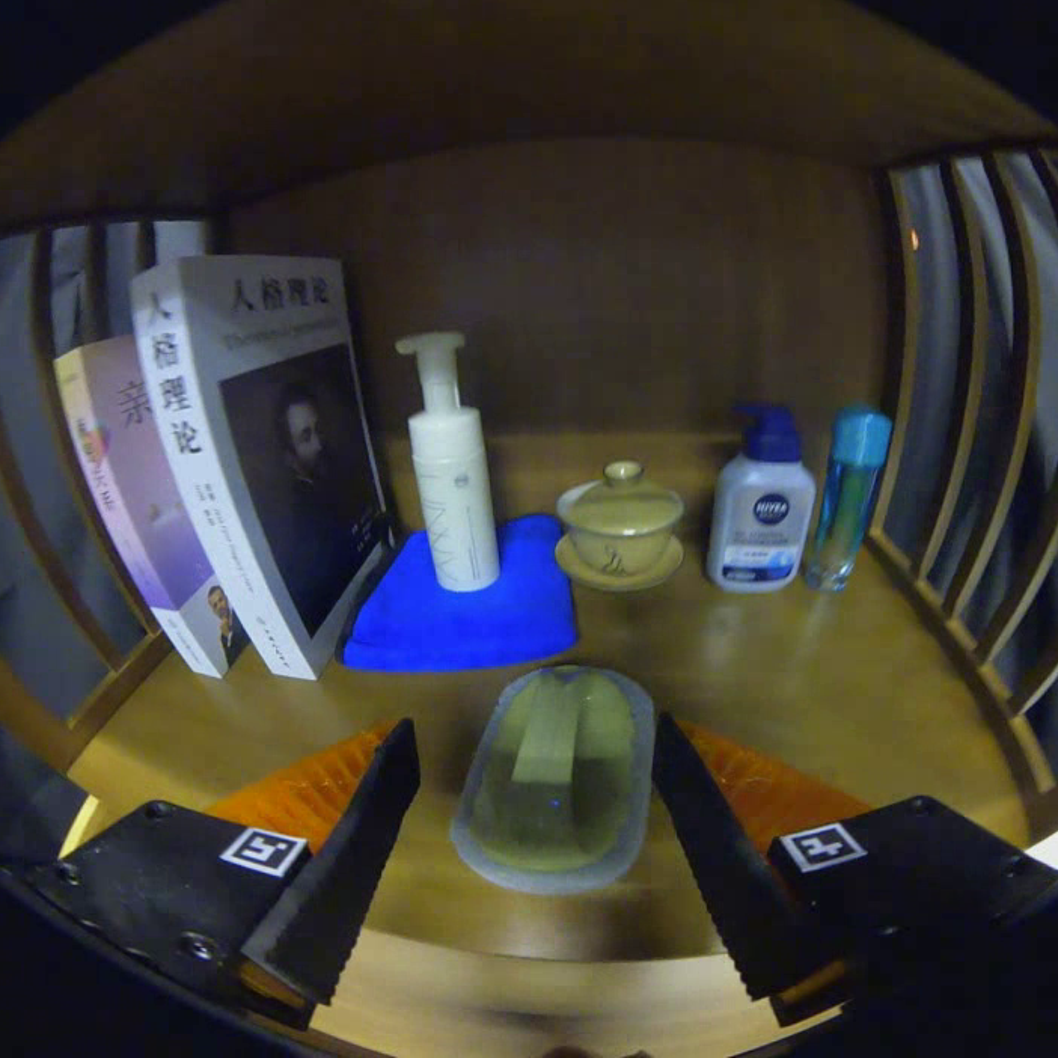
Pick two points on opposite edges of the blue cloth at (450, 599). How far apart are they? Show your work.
Actual span ≈ 12.7 cm
Endpoints: (358, 614), (567, 582)
Span in the image = √((567 − 358)² + (614 − 582)²) = 211 px
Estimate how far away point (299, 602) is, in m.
0.246
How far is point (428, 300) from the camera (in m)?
0.307
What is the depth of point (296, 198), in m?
0.263
